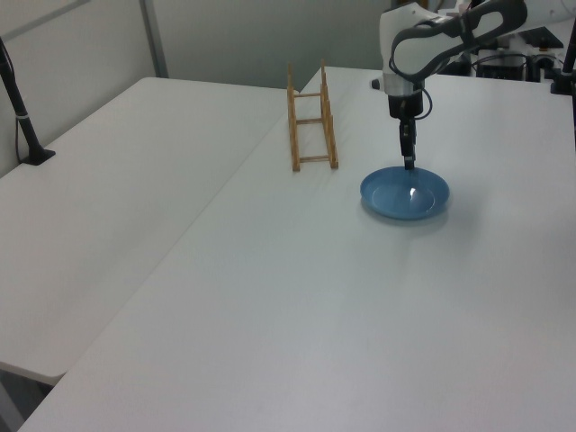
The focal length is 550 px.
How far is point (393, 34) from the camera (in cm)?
113.5
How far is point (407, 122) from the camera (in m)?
1.22
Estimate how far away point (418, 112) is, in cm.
121.5
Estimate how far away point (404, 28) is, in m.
1.13
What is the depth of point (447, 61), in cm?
108.3
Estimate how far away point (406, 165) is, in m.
1.28
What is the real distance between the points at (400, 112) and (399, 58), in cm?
18.1
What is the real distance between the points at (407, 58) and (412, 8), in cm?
14.9
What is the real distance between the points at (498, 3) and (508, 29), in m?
0.05
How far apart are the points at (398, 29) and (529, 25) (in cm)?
27.2
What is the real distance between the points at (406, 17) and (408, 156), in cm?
30.3
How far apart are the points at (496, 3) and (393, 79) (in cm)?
28.8
